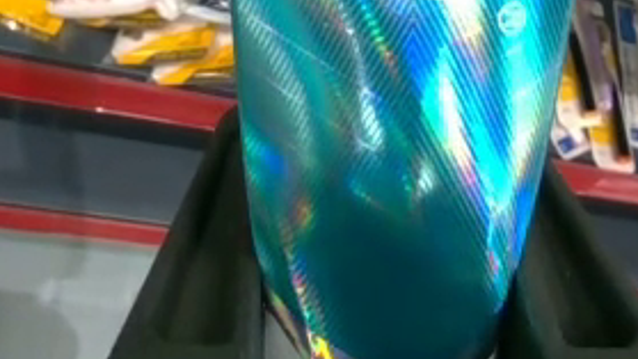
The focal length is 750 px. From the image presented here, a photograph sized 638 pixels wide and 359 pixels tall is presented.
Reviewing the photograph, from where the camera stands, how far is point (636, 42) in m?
0.98

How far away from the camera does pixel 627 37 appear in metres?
0.98

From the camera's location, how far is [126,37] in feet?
2.36

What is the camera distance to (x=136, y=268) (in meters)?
1.18

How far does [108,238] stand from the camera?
3.716 feet

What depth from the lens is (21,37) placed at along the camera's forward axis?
2.310ft

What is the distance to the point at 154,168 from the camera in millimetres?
1124

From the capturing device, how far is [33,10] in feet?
2.30
